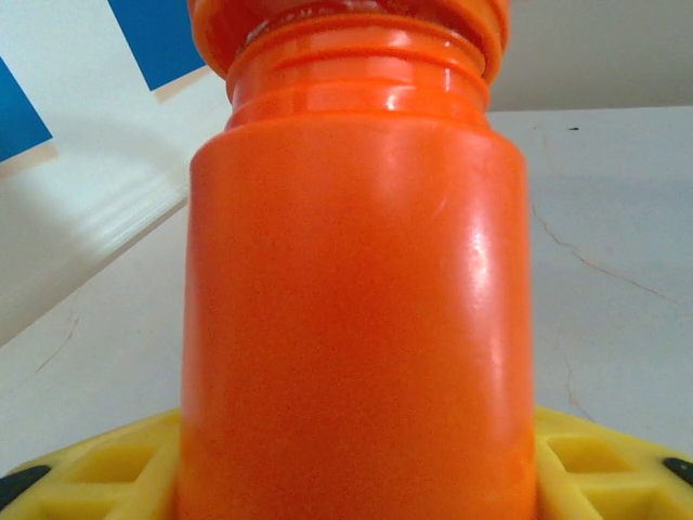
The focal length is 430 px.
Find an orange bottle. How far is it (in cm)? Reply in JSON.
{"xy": [357, 371], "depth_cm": 5.4}
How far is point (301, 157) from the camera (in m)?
0.056
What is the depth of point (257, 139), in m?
0.058
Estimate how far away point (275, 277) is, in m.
0.056
